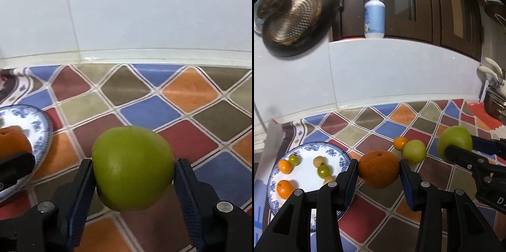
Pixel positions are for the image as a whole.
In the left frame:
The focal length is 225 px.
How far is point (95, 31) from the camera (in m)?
0.373
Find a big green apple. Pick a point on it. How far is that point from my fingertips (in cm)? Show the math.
Where the fingertips would meet: at (136, 165), depth: about 12.9 cm
Big green apple: at (133, 167), depth: about 10.0 cm
Ahead = object depth - fingertip depth = 10.0 - 12.9 = -2.9 cm
Right of the fingertips: about -0.1 cm
Down from the fingertips: about -0.7 cm
Straight-line distance = sqrt(ahead^2 + right^2 + down^2) = sqrt((-2.9)^2 + (-0.1)^2 + (-0.7)^2) = 3.0 cm
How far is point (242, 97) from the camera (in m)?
0.322
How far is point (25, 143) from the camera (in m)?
0.155
